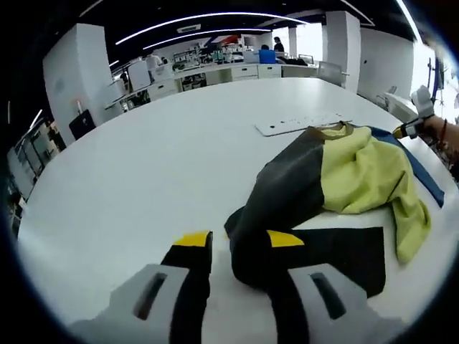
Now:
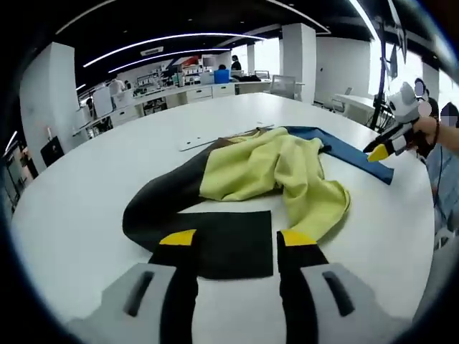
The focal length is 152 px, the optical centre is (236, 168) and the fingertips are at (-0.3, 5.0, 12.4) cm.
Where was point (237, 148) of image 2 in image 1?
[344, 148]
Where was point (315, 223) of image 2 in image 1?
[413, 245]
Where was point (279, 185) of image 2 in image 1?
[389, 199]
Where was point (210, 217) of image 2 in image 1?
[338, 234]
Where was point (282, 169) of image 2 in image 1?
[404, 187]
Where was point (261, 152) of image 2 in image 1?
[368, 157]
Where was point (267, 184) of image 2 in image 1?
[382, 197]
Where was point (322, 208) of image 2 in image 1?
[414, 228]
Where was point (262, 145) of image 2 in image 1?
[363, 147]
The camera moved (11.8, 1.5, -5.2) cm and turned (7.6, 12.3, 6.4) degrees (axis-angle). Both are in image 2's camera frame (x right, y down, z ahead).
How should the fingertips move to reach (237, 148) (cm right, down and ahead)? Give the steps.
Match in image 1: (344, 148)
Lens distortion: too large to triangulate
Estimated depth: about 26.7 cm
Right of the camera: about 0.3 cm
Down from the camera: about -3.4 cm
Offset = (right, down, depth) - fingertips = (0.3, -3.4, 26.7) - (-0.3, 5.0, 12.4) = (0.6, -8.4, 14.3) cm
Between the fingers? no
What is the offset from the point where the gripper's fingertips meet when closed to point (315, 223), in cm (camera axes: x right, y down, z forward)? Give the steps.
Match in image 1: (413, 245)
Lens distortion: too large to triangulate
Estimated depth: about 15.4 cm
Right of the camera: about 9.4 cm
Down from the camera: about 6.6 cm
Offset = (right, down, depth) - fingertips = (9.4, 6.6, 15.4) - (-0.3, 5.0, 12.4) = (9.7, 1.6, 3.0) cm
Between the fingers? no
